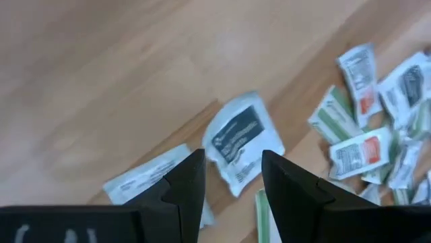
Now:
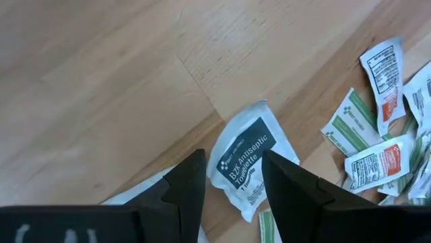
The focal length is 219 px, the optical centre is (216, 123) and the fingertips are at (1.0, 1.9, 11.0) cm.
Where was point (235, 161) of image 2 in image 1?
[228, 140]
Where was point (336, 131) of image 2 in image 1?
[321, 122]
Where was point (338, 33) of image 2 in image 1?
[318, 38]
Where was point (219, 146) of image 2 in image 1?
[215, 124]
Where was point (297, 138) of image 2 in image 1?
[286, 126]
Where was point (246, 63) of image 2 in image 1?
[243, 59]
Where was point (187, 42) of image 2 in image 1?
[196, 40]
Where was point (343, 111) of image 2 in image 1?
[327, 105]
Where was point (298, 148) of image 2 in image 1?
[286, 136]
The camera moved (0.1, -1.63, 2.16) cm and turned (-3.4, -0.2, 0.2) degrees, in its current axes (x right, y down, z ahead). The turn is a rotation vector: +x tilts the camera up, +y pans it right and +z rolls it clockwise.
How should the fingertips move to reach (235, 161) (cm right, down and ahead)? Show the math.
In image 1: (228, 140)
Lens distortion: small
Without the rotation = (228, 140) rotated by (3.4, 0.2, -0.2) degrees = (229, 127)
Disparity in y = 127 - 161 = -34 px
Pixels from centre = 127 - 123 = 4 px
Depth = (focal length * move down - pixels from centre * move ahead) / disparity = (219 * (-1.63) - 4 * 2.16) / (-34) = (-356.97 - 8.64) / (-34) = -365.61 / (-34) = 10.8 cm
Right of the camera = (x - centre x) * depth / focal length = (235 - 216) * 10.8 / 219 = 0.9 cm
Down from the camera = (y - centre y) * depth / focal length = (161 - 123) * 10.8 / 219 = 1.9 cm
Offset = (right, down, depth) - fingertips = (0.9, 1.9, 10.8) - (1.0, 1.9, 11.0) = (-0.1, 0.0, -0.2) cm
Between the fingers? yes
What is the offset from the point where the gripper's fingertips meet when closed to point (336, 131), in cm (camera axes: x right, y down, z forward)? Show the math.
In image 1: (321, 122)
Lens distortion: small
Without the rotation = (321, 122) rotated by (3.4, 0.2, -0.2) degrees = (322, 109)
Disparity in y = 109 - 131 = -22 px
Pixels from centre = 109 - 123 = -14 px
Depth = (focal length * move down - pixels from centre * move ahead) / disparity = (219 * (-1.63) - (-14) * 2.16) / (-22) = (-356.97 - (-30.24)) / (-22) = -326.73 / (-22) = 14.9 cm
Right of the camera = (x - centre x) * depth / focal length = (336 - 216) * 14.9 / 219 = 8.2 cm
Down from the camera = (y - centre y) * depth / focal length = (131 - 123) * 14.9 / 219 = 0.5 cm
Offset = (right, down, depth) - fingertips = (8.2, 0.5, 14.9) - (1.0, 1.9, 11.0) = (7.2, -1.4, 3.9) cm
Between the fingers? no
